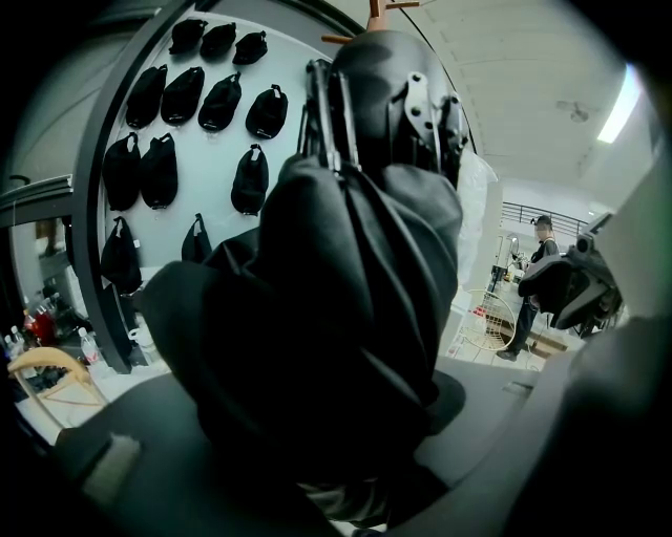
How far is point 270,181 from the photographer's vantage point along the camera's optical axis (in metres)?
0.589

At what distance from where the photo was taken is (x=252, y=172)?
49.2 centimetres

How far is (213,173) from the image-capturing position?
1.470ft

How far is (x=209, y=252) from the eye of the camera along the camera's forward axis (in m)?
0.483

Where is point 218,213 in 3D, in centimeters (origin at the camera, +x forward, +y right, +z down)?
(50.5, -44.9, -20.6)

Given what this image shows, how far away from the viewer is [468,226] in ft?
1.217

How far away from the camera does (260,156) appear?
50.8 cm

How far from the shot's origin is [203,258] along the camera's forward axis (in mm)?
458

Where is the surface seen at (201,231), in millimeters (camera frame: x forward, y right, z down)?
(463, -491, -131)

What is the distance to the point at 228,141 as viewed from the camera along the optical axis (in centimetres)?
43.6

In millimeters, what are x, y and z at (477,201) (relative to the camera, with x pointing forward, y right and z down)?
(356, 413, -193)

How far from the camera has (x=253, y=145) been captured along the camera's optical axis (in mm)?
486
